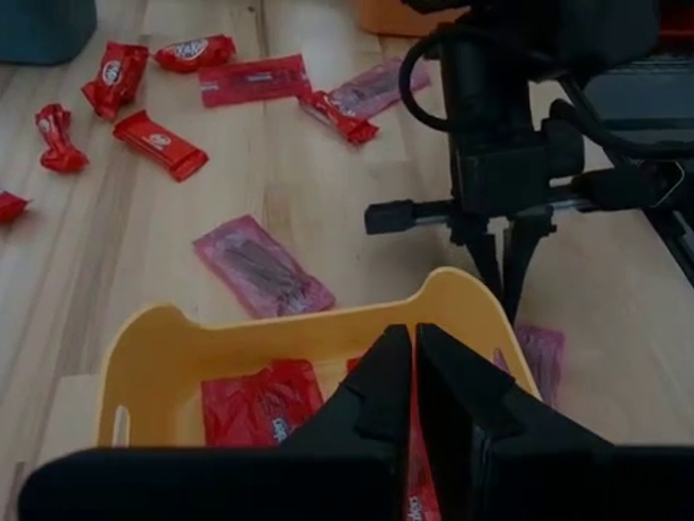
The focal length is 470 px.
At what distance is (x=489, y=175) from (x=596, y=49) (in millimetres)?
82

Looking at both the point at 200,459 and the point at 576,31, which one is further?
the point at 576,31

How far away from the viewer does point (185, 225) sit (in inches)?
15.04

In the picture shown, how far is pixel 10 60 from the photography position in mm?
491

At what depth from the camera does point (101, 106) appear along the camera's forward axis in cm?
44.6

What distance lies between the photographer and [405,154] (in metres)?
0.443

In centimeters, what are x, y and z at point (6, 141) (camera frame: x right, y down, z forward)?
(-30.9, -10.8, 43.2)

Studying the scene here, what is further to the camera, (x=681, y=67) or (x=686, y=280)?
(x=681, y=67)

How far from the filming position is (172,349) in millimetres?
266

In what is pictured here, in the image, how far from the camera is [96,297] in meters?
0.340

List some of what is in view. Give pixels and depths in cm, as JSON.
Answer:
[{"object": "red candies", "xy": [259, 405], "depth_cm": 27.7}]

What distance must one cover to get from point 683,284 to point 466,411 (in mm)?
393

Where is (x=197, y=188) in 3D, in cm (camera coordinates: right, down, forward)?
(-12.8, -6.1, 40.7)

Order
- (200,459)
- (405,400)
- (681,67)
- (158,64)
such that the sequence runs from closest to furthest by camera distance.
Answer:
(200,459), (405,400), (158,64), (681,67)

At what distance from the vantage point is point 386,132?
1.513ft

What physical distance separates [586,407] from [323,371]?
17.6cm

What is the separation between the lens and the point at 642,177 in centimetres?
30.4

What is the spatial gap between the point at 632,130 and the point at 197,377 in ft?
6.821
